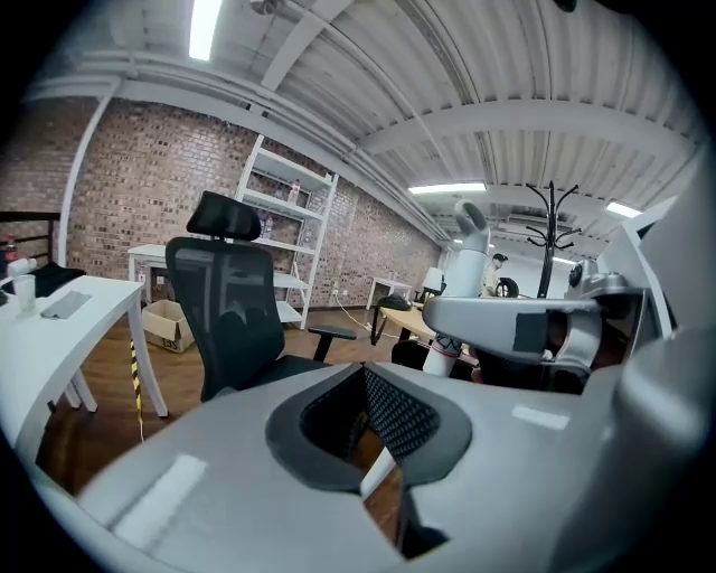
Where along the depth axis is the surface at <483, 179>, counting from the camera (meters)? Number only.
2.260

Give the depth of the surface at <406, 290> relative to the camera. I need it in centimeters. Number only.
393.0

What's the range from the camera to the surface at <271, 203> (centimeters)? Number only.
149.6

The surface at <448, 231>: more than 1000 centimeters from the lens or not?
Nope

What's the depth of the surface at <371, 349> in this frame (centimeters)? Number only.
201.0

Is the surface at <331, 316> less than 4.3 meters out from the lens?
Yep

